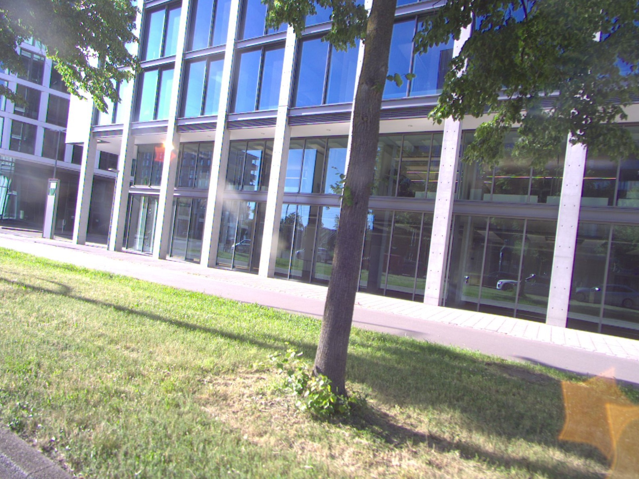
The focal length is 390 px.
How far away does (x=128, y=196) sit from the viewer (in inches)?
939

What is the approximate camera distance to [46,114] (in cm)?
4058

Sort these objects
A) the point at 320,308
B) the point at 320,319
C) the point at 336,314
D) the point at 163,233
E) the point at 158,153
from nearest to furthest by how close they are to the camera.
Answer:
the point at 320,319
the point at 336,314
the point at 320,308
the point at 163,233
the point at 158,153

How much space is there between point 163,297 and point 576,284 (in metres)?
13.0

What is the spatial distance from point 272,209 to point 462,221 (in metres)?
8.21

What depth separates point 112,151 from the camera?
29158mm

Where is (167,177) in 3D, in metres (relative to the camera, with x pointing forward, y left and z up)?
(21.36, 8.19, 3.23)

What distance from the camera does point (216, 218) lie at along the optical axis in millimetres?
19562

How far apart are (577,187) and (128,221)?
24.8m

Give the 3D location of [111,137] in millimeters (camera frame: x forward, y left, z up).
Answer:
(24741, 12996, 6129)

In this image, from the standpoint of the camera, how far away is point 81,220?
25607 mm

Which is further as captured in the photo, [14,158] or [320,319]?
[14,158]

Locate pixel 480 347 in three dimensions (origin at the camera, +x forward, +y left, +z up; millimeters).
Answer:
(7936, -3257, -2118)

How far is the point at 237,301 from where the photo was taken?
33.9ft

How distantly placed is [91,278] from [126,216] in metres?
14.3

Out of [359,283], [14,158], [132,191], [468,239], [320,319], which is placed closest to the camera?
[359,283]

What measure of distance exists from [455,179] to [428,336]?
23.5 ft

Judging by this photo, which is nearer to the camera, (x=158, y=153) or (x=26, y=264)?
(x=26, y=264)

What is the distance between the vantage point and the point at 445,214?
13.7 meters

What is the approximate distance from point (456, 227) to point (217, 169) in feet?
37.9

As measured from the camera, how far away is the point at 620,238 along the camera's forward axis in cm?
1276

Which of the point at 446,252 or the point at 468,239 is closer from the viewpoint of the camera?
the point at 446,252

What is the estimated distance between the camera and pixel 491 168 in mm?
5959
